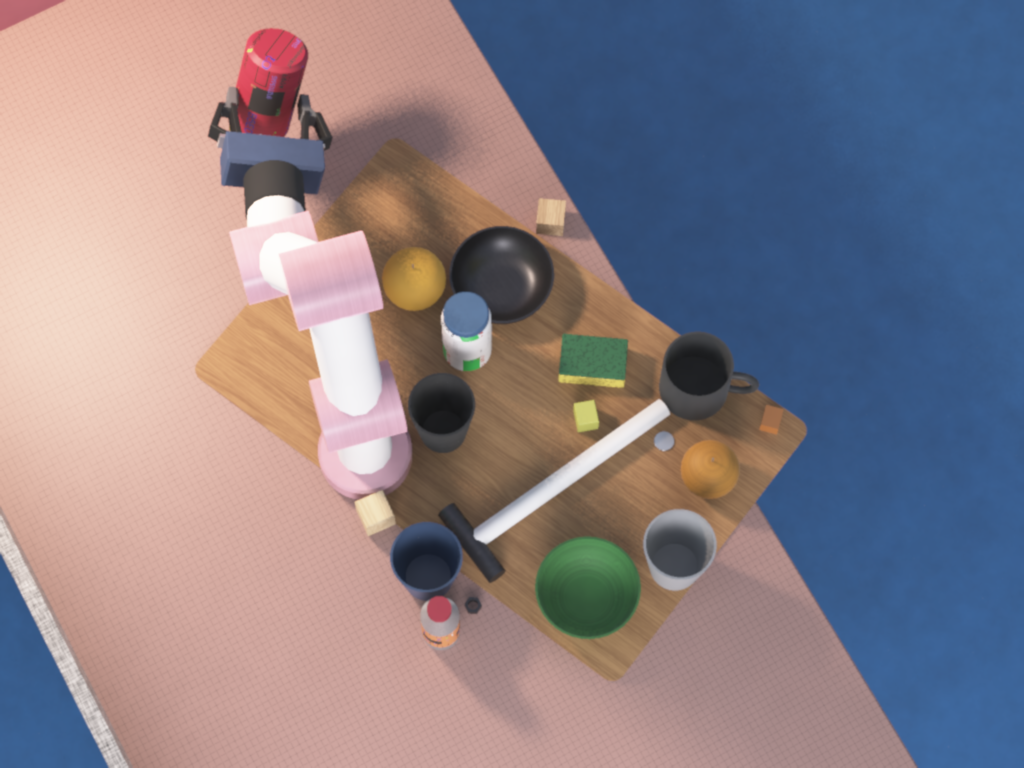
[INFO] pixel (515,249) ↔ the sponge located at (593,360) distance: 0.19 metres
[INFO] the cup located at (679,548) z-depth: 3.23 metres
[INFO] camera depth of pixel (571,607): 3.21 metres
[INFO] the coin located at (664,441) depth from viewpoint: 3.29 metres
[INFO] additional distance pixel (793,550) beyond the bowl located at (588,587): 0.85 metres
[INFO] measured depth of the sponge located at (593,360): 3.29 metres
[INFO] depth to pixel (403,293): 3.29 metres
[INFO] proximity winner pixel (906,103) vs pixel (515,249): Pixel (515,249)
